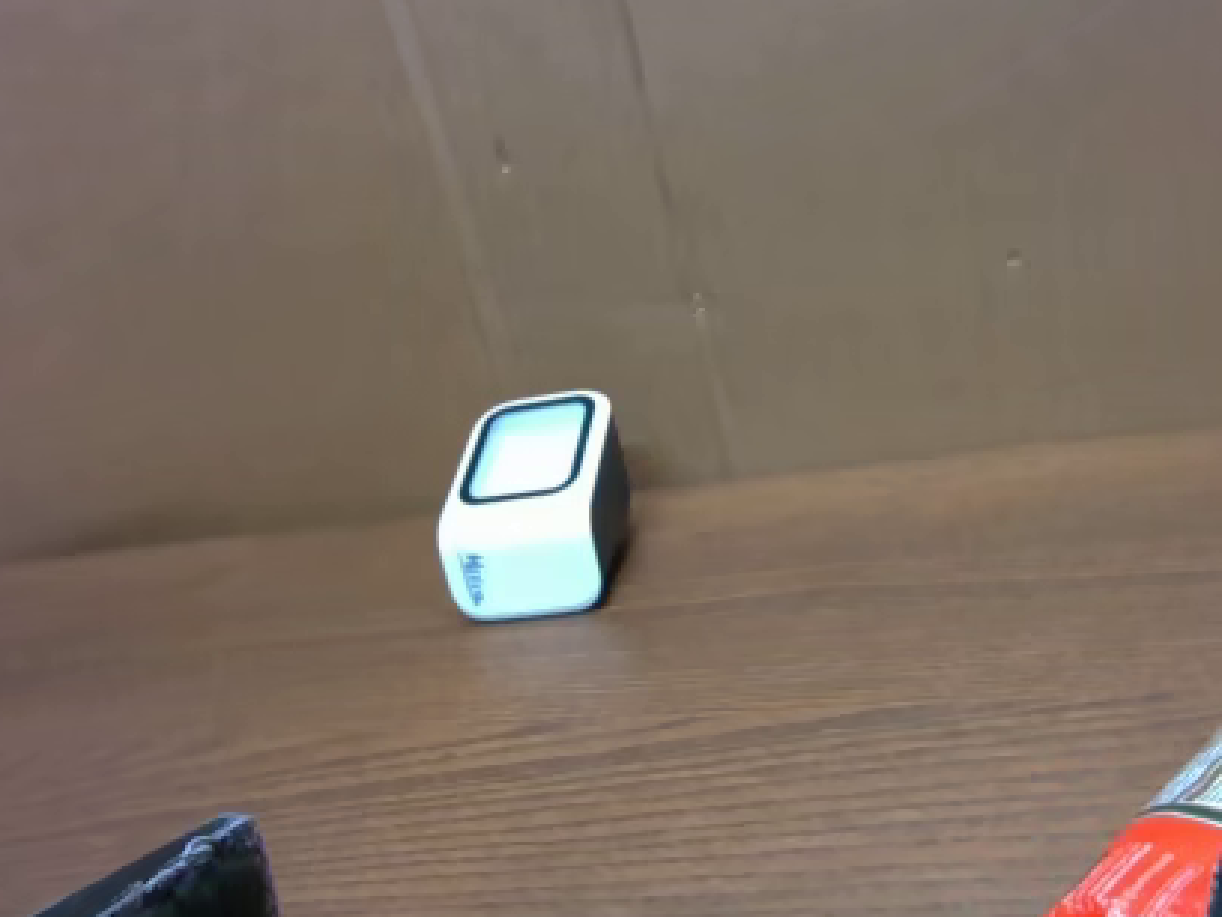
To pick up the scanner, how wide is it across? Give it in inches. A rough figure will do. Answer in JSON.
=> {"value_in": 4}
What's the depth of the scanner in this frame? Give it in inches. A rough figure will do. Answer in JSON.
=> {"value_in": 20}
